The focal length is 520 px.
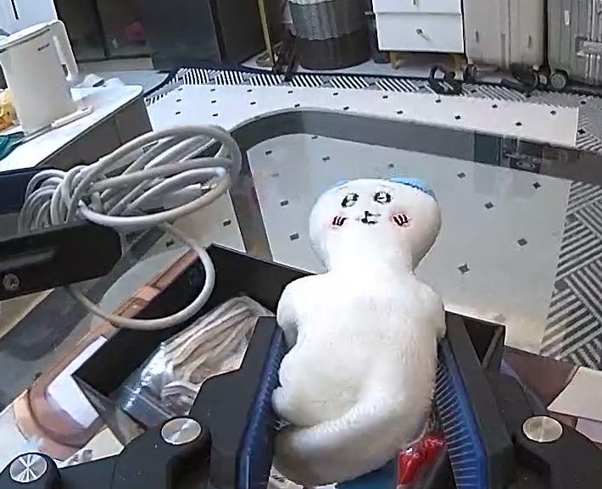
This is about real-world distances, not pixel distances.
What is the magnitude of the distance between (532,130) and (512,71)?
412 mm

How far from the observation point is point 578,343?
30.0cm

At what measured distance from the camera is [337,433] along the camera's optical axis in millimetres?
87

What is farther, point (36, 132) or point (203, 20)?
point (203, 20)

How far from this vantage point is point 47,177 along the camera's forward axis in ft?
0.69

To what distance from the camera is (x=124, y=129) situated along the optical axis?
1.11m

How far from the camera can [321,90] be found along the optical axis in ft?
6.23

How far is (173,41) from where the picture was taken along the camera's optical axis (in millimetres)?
2355

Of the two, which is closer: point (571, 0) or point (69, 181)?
point (69, 181)

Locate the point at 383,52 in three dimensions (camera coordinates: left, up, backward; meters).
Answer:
(-0.332, 0.787, -2.022)

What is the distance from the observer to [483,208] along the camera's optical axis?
0.45 m

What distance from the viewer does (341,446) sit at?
87 mm

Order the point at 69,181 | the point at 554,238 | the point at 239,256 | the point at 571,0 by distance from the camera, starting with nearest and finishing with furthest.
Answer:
the point at 69,181, the point at 239,256, the point at 554,238, the point at 571,0

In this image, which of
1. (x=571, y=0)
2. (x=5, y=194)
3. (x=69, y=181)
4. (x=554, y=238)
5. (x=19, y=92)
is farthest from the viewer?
(x=571, y=0)

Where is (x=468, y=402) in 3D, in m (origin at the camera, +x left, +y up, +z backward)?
(-0.029, -0.028, -0.086)

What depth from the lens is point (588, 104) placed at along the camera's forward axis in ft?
4.89

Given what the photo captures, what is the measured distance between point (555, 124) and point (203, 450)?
1597 millimetres

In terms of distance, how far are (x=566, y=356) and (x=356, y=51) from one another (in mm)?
1958

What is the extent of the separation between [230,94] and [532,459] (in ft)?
6.83

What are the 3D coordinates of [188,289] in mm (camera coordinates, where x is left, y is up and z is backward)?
(66, -27, -302)

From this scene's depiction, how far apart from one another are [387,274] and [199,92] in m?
2.16

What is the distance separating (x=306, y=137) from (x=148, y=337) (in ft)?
1.29

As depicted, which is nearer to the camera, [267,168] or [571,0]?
[267,168]
